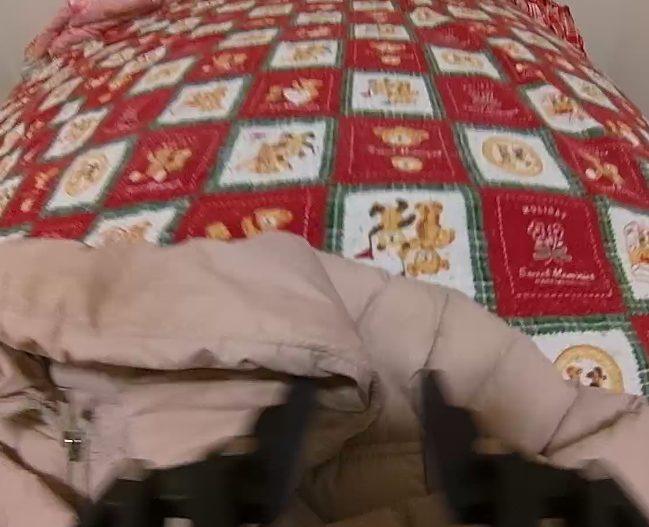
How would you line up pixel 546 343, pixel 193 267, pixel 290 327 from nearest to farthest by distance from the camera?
pixel 290 327, pixel 193 267, pixel 546 343

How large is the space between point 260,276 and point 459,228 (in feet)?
0.419

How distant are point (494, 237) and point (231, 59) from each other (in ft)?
1.222

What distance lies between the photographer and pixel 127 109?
0.340 meters

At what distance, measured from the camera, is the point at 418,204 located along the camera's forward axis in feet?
0.694

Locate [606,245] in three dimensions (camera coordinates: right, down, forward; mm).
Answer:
(191, -16, 187)

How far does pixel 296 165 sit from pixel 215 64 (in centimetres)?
24.8

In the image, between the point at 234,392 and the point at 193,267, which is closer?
the point at 234,392

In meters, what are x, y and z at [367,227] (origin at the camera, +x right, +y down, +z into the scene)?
(0.025, -0.021, 0.206)

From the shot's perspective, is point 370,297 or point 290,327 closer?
point 290,327

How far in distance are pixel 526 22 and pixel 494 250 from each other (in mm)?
694

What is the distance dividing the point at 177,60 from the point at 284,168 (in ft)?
1.063

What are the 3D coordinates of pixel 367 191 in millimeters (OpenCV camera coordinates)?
(27, -46, 222)

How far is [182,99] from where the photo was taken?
328mm

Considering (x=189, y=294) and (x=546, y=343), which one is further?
(x=546, y=343)

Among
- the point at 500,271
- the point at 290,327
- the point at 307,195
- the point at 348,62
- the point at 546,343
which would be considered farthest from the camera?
the point at 348,62

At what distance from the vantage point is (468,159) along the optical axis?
0.244m

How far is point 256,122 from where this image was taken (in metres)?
0.287

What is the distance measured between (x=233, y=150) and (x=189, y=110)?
0.330 feet

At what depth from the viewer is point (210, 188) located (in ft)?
0.792

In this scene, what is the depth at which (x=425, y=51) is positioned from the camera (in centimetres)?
36.8

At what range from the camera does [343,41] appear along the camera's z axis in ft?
1.278

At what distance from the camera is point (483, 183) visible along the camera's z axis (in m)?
0.224
